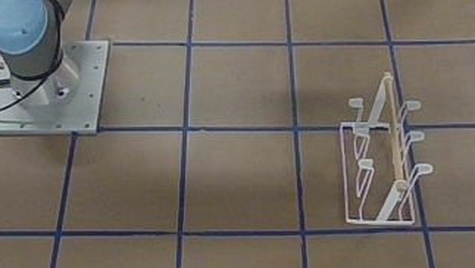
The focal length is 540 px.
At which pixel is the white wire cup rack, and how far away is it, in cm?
(378, 180), 111.7 cm
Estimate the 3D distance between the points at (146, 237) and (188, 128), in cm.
26.1
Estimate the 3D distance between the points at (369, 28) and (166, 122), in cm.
54.8
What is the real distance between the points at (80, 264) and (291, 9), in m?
0.785
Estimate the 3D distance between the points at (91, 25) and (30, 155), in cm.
37.4
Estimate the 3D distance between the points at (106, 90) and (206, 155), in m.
0.286
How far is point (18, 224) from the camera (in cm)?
107.3
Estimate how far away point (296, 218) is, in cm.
107.8
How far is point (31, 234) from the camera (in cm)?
106.2
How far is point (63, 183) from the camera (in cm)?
112.0
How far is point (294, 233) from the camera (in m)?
1.061
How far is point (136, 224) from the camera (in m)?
1.075
